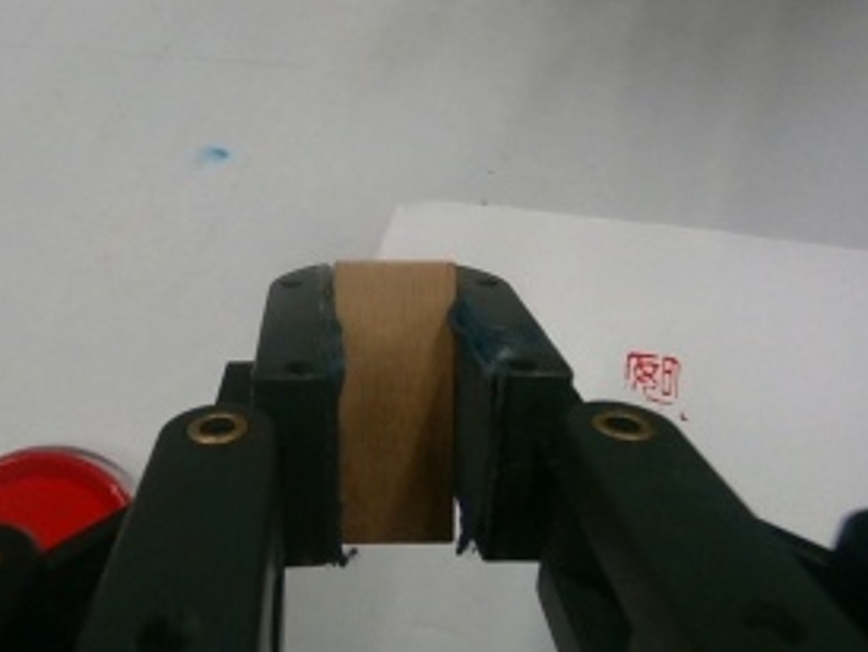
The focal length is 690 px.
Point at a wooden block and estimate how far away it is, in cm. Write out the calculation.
Position in the image: (391, 295)
Edges: (395, 264), (395, 539)
Size in pixels = 539 - 264 = 275 px
True size ≈ 3.9 cm
Depth = focal length * true size / size in pixels = 690 * 3.9 / 275 = 9.8 cm
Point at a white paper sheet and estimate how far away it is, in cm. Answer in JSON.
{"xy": [771, 337], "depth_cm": 18.0}
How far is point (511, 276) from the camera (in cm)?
20.3
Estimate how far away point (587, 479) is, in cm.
6.9
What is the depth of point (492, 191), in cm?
21.8
